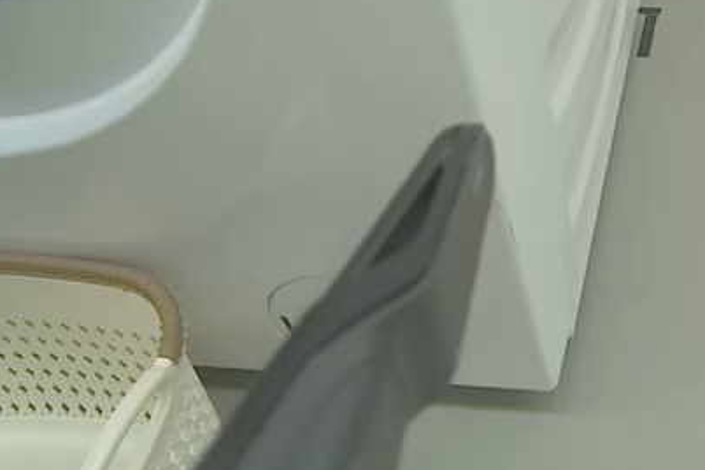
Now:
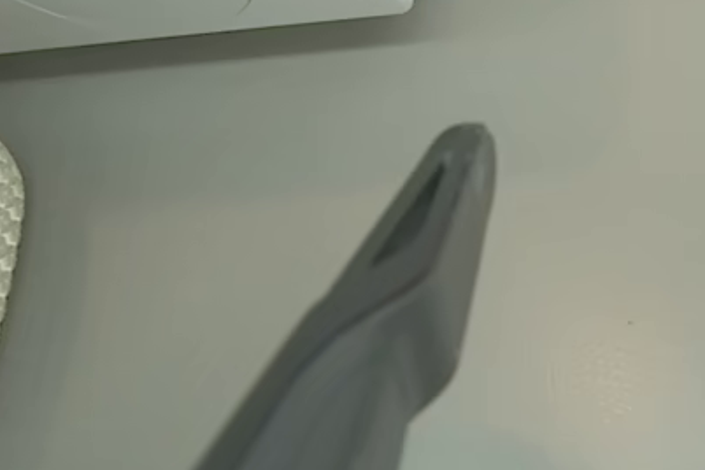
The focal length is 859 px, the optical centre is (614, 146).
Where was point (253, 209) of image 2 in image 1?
out of view
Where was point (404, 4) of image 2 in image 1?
[551, 382]
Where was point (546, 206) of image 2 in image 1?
out of view
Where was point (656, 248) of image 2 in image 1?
out of view
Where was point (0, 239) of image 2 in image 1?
out of view
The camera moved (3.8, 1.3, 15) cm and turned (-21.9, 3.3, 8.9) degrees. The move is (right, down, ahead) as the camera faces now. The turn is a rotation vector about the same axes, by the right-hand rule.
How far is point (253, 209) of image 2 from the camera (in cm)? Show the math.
Match in image 1: out of view, so can't triangulate
Depth by eye ≈ 41.2 cm
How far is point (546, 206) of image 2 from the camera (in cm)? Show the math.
Match in image 1: out of view, so can't triangulate
Depth by eye ≈ 39.1 cm
